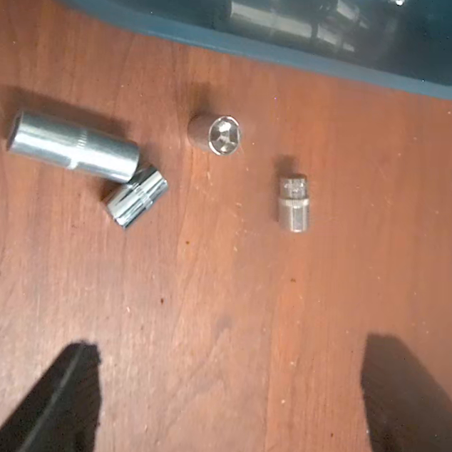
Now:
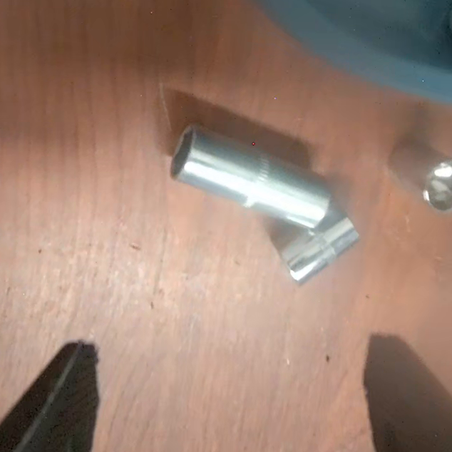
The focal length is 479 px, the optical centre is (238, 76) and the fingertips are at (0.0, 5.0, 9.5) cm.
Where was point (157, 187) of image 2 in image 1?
out of view
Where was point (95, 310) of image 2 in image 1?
out of view
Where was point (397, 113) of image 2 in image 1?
[188, 93]
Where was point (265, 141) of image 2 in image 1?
[85, 119]
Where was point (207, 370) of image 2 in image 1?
[56, 327]
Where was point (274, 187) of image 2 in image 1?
[92, 148]
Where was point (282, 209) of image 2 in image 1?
[101, 166]
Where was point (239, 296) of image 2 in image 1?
[78, 255]
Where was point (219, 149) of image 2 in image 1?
[45, 123]
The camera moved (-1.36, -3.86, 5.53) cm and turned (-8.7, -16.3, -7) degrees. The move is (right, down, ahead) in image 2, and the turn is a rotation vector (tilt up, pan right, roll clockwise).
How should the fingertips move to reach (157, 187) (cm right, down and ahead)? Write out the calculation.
Same point in image 1: out of view, so can't triangulate
Depth ≈ 15.2 cm
Right of the camera ≈ -2.6 cm
Down from the camera ≈ 3.3 cm
From the fingertips = (right, down, depth) − fingertips = (-2.6, 3.3, 15.2) − (0.0, 5.0, 9.5) = (-2.6, -1.7, 5.7) cm
Is that point where the fingertips would close? no
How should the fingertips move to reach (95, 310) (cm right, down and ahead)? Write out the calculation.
Same point in image 1: out of view, so can't triangulate
Depth ≈ 15.4 cm
Right of the camera ≈ -4.6 cm
Down from the camera ≈ 7.0 cm
From the fingertips = (right, down, depth) − fingertips = (-4.6, 7.0, 15.4) − (0.0, 5.0, 9.5) = (-4.6, 2.0, 5.9) cm
Is that point where the fingertips would close? no
